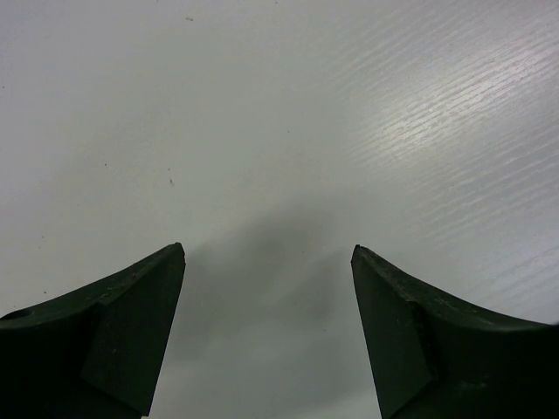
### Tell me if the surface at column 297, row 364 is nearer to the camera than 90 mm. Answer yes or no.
no

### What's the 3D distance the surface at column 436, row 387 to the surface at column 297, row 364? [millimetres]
Around 137 mm, point to point.

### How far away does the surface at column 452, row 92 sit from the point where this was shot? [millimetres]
It's 168 mm away.

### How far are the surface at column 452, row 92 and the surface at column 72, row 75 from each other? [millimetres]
Roughly 221 mm.

